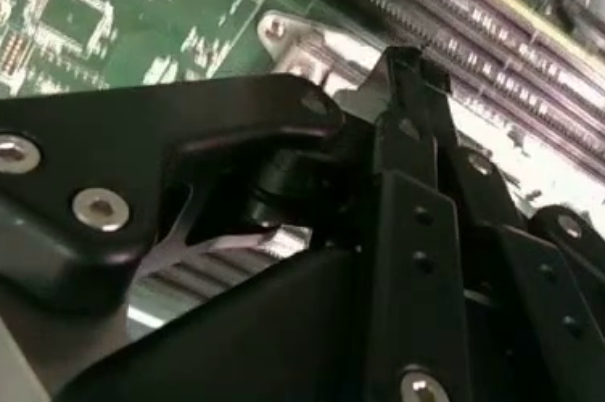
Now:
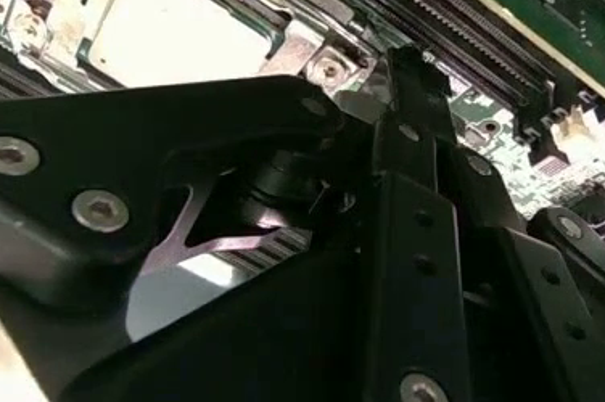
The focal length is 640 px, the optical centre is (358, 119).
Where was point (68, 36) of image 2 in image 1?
hidden
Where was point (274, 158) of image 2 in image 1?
on the gripper
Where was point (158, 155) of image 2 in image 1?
on the gripper
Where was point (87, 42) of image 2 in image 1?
hidden
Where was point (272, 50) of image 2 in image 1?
hidden
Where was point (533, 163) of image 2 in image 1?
out of view
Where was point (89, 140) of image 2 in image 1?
on the gripper
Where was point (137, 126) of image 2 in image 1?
on the gripper
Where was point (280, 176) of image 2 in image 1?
on the gripper
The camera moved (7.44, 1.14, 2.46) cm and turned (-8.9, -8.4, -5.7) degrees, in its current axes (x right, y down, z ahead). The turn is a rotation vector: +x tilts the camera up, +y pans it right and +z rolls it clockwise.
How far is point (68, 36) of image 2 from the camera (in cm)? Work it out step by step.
Same point in image 1: hidden, so can't triangulate
Estimated depth ≈ 16.8 cm
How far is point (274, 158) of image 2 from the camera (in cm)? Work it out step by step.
Same point in image 1: it moves with the camera, so can't triangulate
Estimated depth ≈ 10.8 cm
